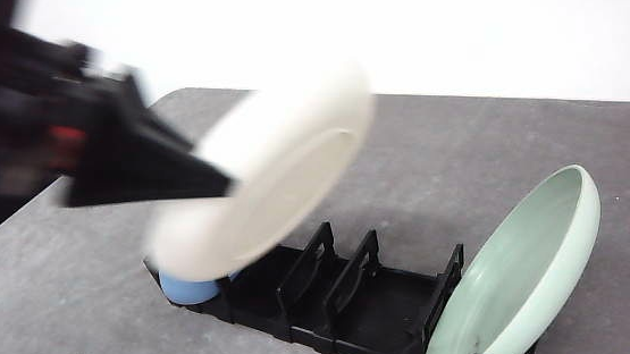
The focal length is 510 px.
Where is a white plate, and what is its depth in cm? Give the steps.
Pixel: (273, 173)
Edge pixels: (162, 269), (363, 68)
Apparent size = sqrt((363 - 162)**2 + (269 - 68)**2) = 284 px
Physical size ~ 18.8 cm
Distance = focal length * physical size / apparent size = 510 * 18.8 / 284 = 33.8 cm
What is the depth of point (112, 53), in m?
1.173
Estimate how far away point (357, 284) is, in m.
0.537
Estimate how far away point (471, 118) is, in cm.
72.8
